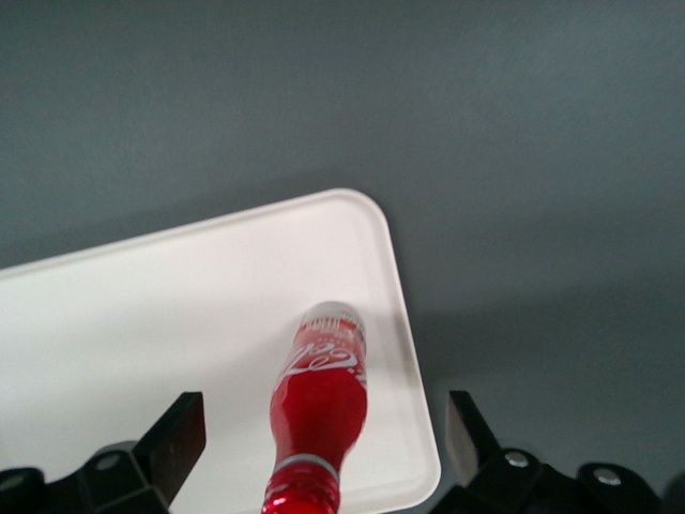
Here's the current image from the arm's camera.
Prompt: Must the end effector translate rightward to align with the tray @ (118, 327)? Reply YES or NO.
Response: NO

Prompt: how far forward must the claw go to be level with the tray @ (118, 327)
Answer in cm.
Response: Approx. 16.5 cm

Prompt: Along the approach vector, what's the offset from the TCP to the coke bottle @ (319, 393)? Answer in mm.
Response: Approx. 25 mm

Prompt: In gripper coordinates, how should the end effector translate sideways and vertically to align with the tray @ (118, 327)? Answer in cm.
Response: 17.2 cm to the left, then 2.3 cm down

